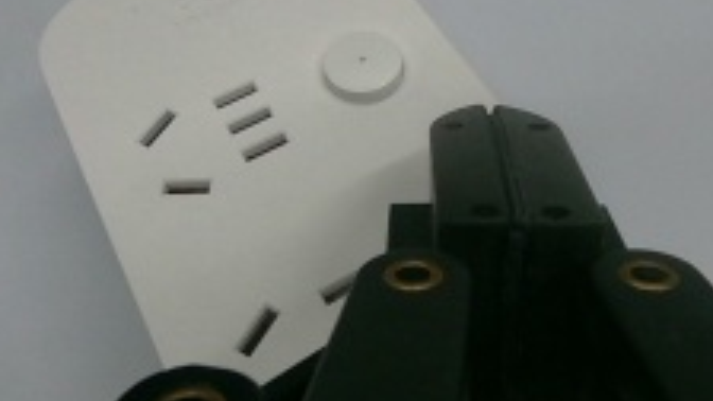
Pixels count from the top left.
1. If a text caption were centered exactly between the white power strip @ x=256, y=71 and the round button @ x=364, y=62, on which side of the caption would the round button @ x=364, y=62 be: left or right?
right
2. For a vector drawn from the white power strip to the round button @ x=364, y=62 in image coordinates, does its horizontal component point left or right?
right
